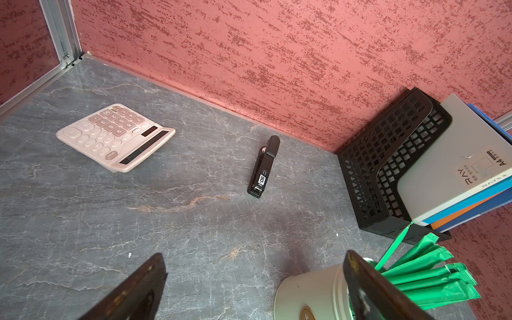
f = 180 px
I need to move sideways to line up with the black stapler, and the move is 3.2 centimetres right.
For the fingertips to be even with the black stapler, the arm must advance 31.9 centimetres.
